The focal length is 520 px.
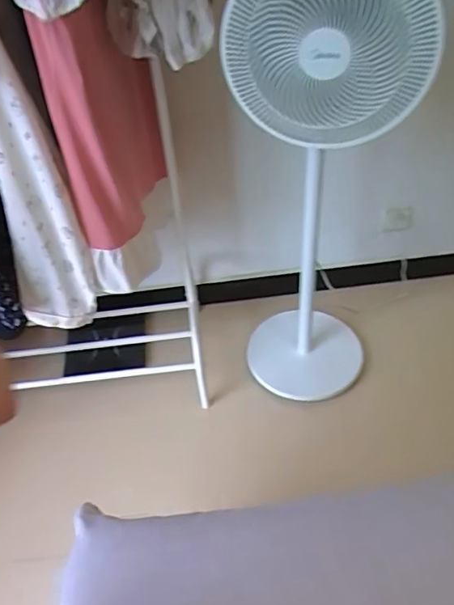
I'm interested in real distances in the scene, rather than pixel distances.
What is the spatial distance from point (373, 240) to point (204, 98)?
74.3 cm

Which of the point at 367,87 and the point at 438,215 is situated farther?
the point at 438,215

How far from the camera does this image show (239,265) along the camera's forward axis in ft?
5.141

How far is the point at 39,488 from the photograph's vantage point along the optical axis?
52.28 inches

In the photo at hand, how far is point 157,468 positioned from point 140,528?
660 mm

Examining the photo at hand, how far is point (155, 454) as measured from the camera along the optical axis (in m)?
1.402

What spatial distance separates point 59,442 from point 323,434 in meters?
0.699

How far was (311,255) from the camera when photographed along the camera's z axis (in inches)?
59.31

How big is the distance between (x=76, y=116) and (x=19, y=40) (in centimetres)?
17.5

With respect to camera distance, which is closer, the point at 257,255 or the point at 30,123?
the point at 30,123

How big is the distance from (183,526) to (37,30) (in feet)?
2.427

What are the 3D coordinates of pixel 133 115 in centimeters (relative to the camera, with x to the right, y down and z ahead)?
(-19.4, -38.6, 106.8)

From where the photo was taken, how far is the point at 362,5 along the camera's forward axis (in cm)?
75.5

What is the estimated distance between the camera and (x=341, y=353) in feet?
4.756

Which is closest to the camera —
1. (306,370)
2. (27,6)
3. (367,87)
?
(27,6)

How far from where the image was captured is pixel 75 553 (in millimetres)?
727

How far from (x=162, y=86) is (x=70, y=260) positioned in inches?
14.72

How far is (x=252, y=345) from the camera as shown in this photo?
1.530m

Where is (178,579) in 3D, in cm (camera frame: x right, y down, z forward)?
(-6.7, 38.1, 71.5)

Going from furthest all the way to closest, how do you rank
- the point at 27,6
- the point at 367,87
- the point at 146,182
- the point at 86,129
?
the point at 146,182 → the point at 86,129 → the point at 367,87 → the point at 27,6

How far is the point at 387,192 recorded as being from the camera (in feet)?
4.649

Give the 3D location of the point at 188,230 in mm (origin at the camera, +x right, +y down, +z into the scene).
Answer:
(-108, -201, 1466)

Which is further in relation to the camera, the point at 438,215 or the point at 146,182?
the point at 438,215
